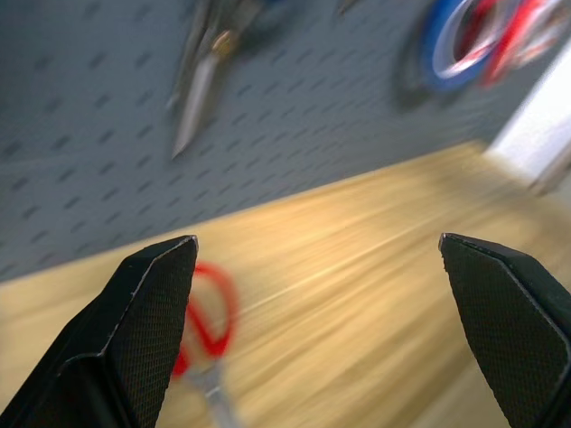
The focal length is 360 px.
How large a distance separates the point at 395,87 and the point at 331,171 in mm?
111

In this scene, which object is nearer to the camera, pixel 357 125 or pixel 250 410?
pixel 250 410

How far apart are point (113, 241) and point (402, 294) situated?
259 mm

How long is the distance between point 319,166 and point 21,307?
28.7cm

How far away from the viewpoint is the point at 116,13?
0.177m

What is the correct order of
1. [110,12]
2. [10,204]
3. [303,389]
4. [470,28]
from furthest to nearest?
1. [470,28]
2. [303,389]
3. [10,204]
4. [110,12]

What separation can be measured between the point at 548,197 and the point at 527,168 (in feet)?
0.214

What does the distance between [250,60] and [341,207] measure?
204 millimetres

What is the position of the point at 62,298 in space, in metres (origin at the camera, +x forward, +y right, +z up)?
(0.255, -0.161, -0.061)

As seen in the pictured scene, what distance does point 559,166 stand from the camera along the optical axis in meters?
0.536

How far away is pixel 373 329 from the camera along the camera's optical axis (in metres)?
0.300

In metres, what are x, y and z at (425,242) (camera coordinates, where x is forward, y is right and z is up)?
(0.393, 0.156, -0.032)

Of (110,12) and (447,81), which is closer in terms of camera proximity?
(110,12)

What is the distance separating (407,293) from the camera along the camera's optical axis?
335mm

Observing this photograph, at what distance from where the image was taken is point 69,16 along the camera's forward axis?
166 millimetres

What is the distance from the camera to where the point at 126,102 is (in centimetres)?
21.3

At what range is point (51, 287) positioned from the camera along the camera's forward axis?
0.258 meters

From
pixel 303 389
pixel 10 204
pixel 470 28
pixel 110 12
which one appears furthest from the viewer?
pixel 470 28

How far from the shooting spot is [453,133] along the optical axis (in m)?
0.544

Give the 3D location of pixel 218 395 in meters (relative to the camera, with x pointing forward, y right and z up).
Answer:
(0.234, -0.045, -0.121)

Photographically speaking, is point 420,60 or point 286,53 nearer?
point 286,53

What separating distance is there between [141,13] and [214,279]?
19.6cm

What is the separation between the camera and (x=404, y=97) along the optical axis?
1.265 ft
